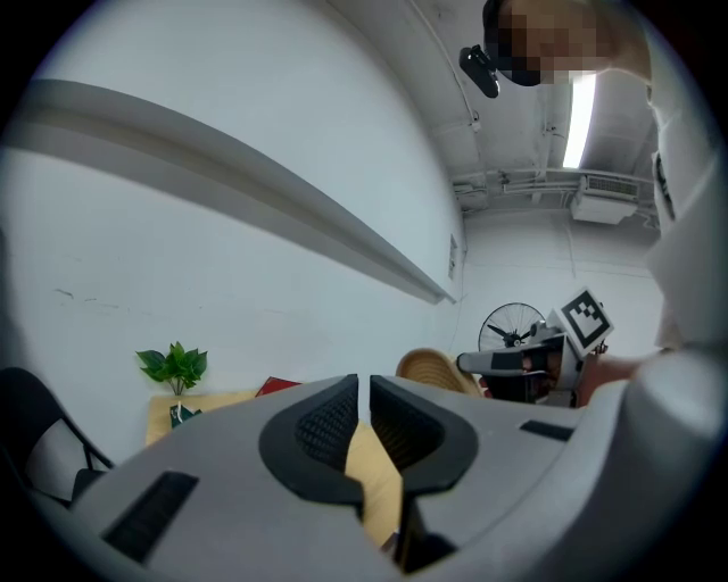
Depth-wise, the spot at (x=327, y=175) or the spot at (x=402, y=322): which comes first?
The spot at (x=327, y=175), it seems.

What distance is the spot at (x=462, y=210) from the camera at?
Its depth is about 279.2 cm.

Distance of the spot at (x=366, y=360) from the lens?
Roughly 108.0 cm from the viewpoint.

